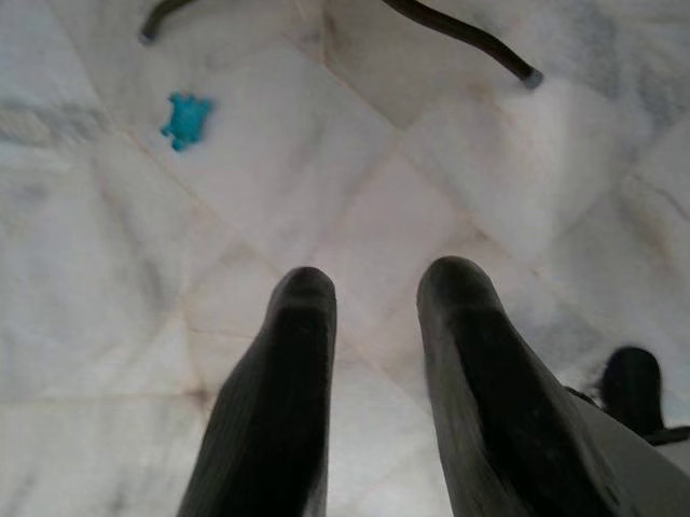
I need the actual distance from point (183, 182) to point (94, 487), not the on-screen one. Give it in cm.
50.2
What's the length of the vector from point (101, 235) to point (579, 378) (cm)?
76.1
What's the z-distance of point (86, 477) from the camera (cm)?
69.3
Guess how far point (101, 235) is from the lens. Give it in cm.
71.6
